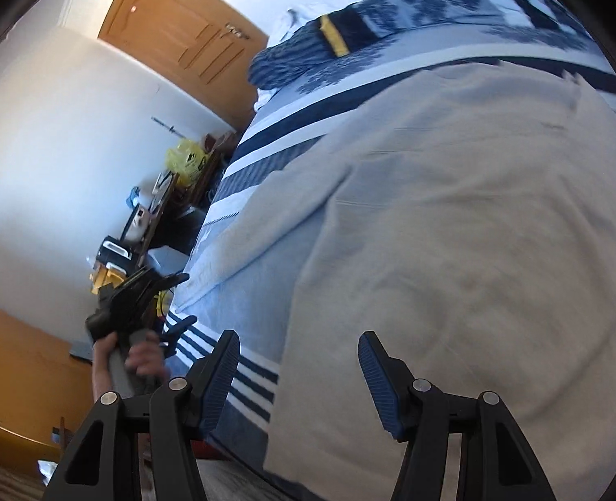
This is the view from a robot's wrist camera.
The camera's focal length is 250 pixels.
distance from camera to the beige garment at 446,242? Give it in centimetres. A rough figure will do. Reply in plain English. -> 22 cm from the camera.
How far from the camera would you say the spot at 362,141 is? Give it in centimetres. A rough figure will do. Reply in plain English. -> Estimated at 38 cm.
Depth reading at the yellow bag at 185,156? Give it in centimetres. A rough figure will do. Reply in plain English. -> 135 cm or so.
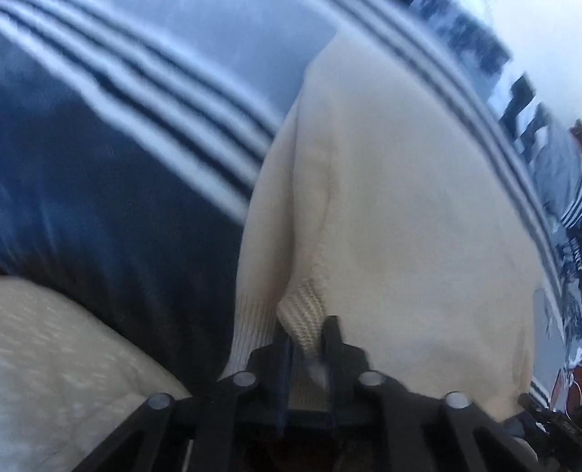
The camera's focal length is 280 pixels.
distance from camera to the cream knitted sweater at 404,196? Give it in centimetres. A rough figure will do. Reply in plain English. -> 21 cm from the camera.
How far from the camera would you say the spot at 380,237 is? Give it in centimetres. A rough figure will do. Reply in plain English. -> Estimated at 19 cm.
Depth reading at the spot at 241,58? Give it in centimetres. A rough figure will do. Reply in plain English. -> 17 cm or so.
